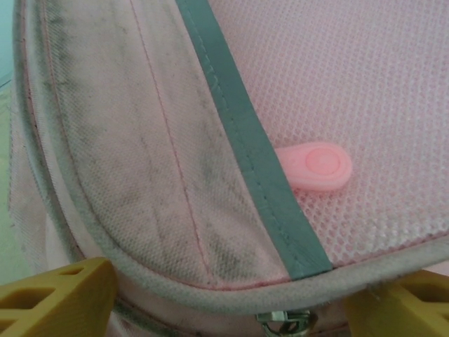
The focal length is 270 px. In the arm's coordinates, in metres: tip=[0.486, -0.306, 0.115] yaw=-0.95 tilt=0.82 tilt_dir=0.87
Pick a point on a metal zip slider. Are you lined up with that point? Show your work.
Metal zip slider: pixel (298, 323)
Spot straight below the gripper: (223, 266)
Gap right in the image ≈ 0.023 m
Gap up in the image ≈ -0.015 m
Image right, in the arm's axes = (cos(yaw), sin(yaw)) = (cos(-0.95), sin(-0.95)) = (0.582, -0.813)
Image up, in the arm's axes = (-sin(yaw), cos(yaw)) = (0.813, 0.582)
Move = gap right · image right + gap up · image up = 0.023 · (0.582, -0.813) + (-0.015) · (0.813, 0.582) = (0.001, -0.027) m
Target = tip + move = (0.486, -0.306) + (0.001, -0.027) = (0.487, -0.333) m
Length of the move = √(0.001² + (-0.027)²) = 0.027 m
Lined up (within 0.02 m)? 0.027 ≥ 0.02, so no
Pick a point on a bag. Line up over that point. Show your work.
Bag: pixel (155, 108)
Spot straight below the gripper: (223, 266)
Gap right in the image ≈ -0.017 m
Gap up in the image ≈ 0.049 m
Image right, in the arm's axes = (cos(yaw), sin(yaw)) = (cos(-0.95), sin(-0.95)) = (0.582, -0.813)
Image up, in the arm's axes = (-sin(yaw), cos(yaw)) = (0.813, 0.582)
Move = gap right · image right + gap up · image up = -0.017 · (0.582, -0.813) + 0.049 · (0.813, 0.582) = (0.030, 0.042) m
Target = tip + move = (0.486, -0.306) + (0.030, 0.042) = (0.516, -0.264) m
Length of the move = √(0.030² + 0.042²) = 0.052 m
Lined up before the move (within 0.02 m)? 0.052 ≥ 0.02, so no
